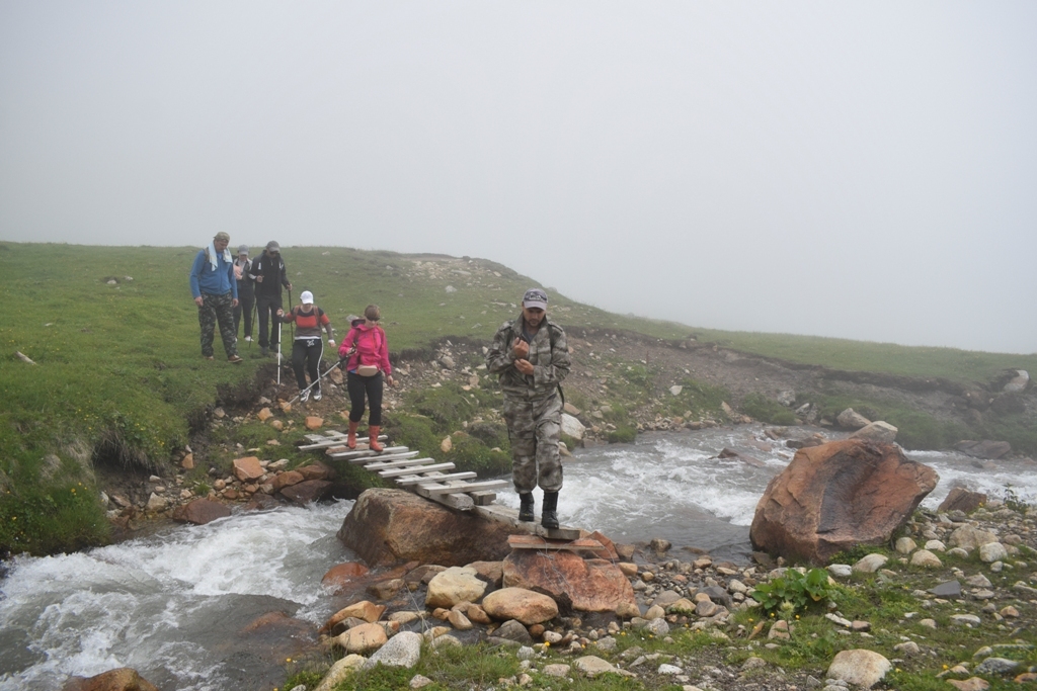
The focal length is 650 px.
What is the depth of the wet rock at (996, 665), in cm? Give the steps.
Edges: (977, 665), (1019, 666)
Physical size ≈ 35.0 cm
Size in the image = √((1019 - 977)² + (666 - 665)²) = 42 px
Distance = focal length · physical size / size in the image = 650 · 35.0 / 42 = 541.7 cm
